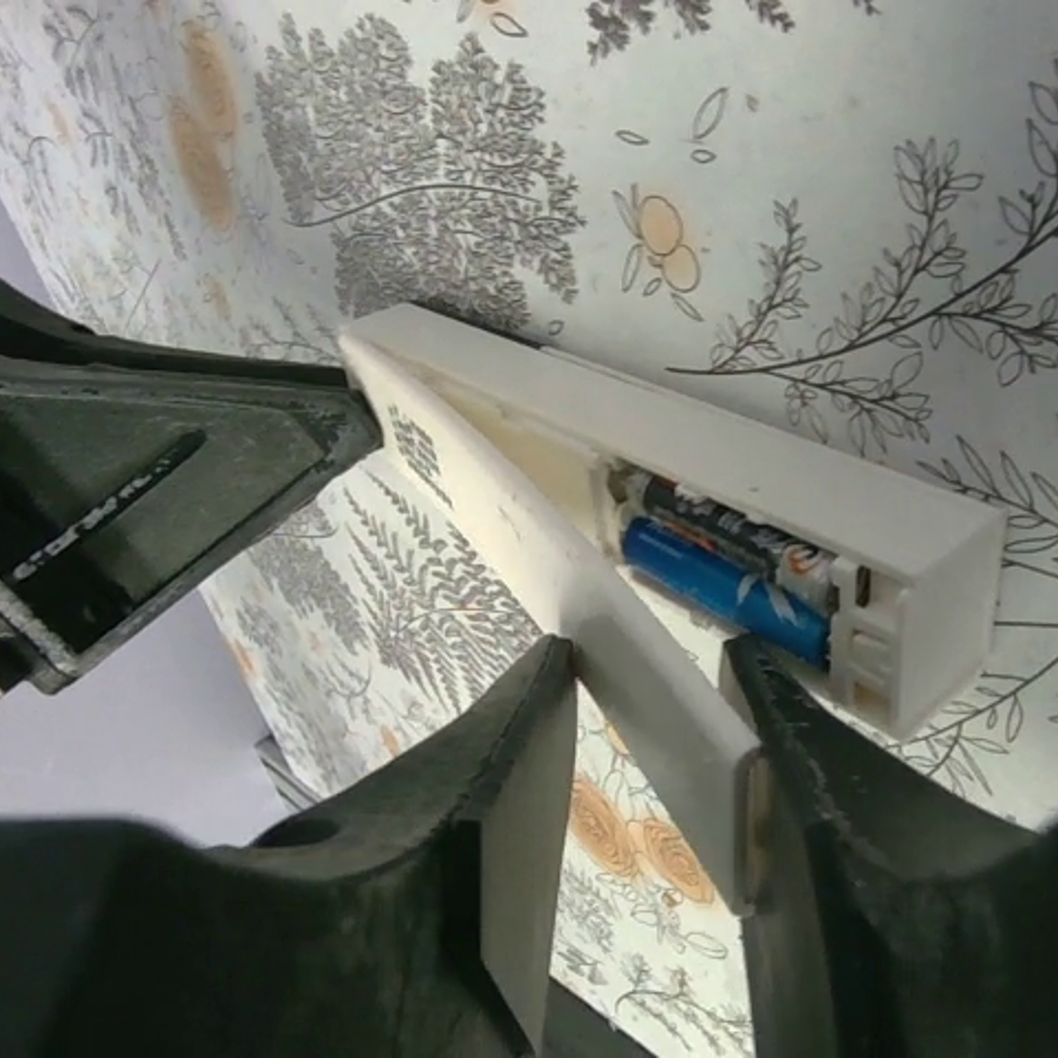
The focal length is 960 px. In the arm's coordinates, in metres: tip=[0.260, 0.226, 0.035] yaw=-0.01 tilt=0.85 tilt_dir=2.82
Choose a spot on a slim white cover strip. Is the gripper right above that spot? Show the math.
Slim white cover strip: at (594, 596)
Going straight down, the gripper lands at: (692, 629)
Offset right in the image ≈ -0.001 m
Offset up in the image ≈ 0.017 m
Image right, in the arm's axes = (cos(yaw), sin(yaw)) = (cos(-0.01), sin(-0.01)) = (1.000, -0.010)
Image up, in the arm's axes = (-sin(yaw), cos(yaw)) = (0.010, 1.000)
Move = offset right × image right + offset up × image up = -0.001 × (1.000, -0.010) + 0.017 × (0.010, 1.000) = (-0.001, 0.017) m
New position = tip + move = (0.260, 0.226) + (-0.001, 0.017) = (0.259, 0.243) m
Length of the move = √((-0.001)² + 0.017²) = 0.017 m
Lined up (within 0.02 m)? 0.017 < 0.02, so yes
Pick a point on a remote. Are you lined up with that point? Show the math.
Remote: at (704, 430)
Going straight down, the gripper lands at: (692, 629)
Offset right in the image ≈ -0.012 m
Offset up in the image ≈ 0.026 m
Image right, in the arm's axes = (cos(yaw), sin(yaw)) = (cos(-0.01), sin(-0.01)) = (1.000, -0.010)
Image up, in the arm's axes = (-sin(yaw), cos(yaw)) = (0.010, 1.000)
Move = offset right × image right + offset up × image up = -0.012 × (1.000, -0.010) + 0.026 × (0.010, 1.000) = (-0.012, 0.026) m
New position = tip + move = (0.260, 0.226) + (-0.012, 0.026) = (0.248, 0.252) m
Length of the move = √((-0.012)² + 0.026²) = 0.029 m
Lined up (within 0.02 m)? 0.029 ≥ 0.02, so no
